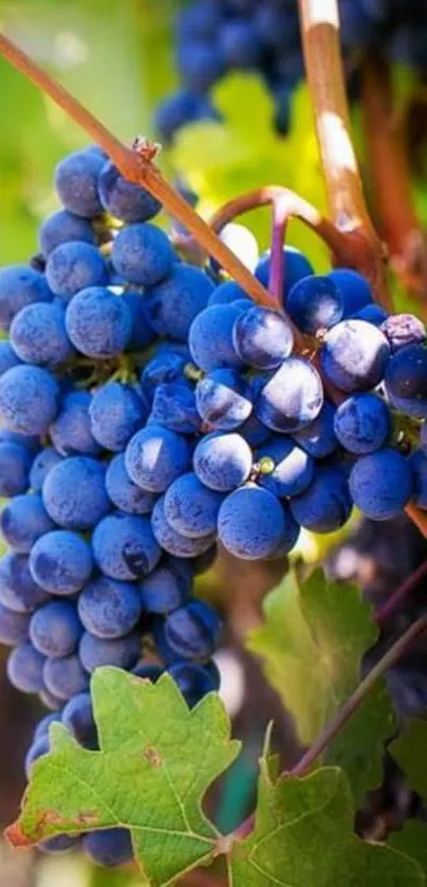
The scene depth at the blue grape near [178, 301] is 41.9 centimetres.
The real-world distance between point [229, 488] and the blue grape near [178, 301] is approximately 4.1 centimetres.
Looking through the camera, point [137, 317] is about 42.3 centimetres away.
The distance between the lens and the green leaf near [324, 669] is 46.1 centimetres.
The camera is separated from point [229, 488] by 39.9 centimetres.
